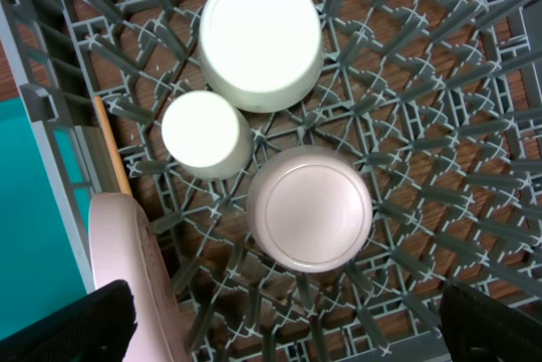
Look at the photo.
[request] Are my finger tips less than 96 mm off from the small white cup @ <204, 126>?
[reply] no
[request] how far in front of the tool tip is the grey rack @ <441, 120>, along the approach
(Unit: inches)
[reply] 10.6 in
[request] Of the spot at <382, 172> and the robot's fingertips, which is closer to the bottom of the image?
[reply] the robot's fingertips
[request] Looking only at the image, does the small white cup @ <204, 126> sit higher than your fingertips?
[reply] yes
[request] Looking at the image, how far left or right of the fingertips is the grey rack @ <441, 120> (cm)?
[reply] right 16.2 cm
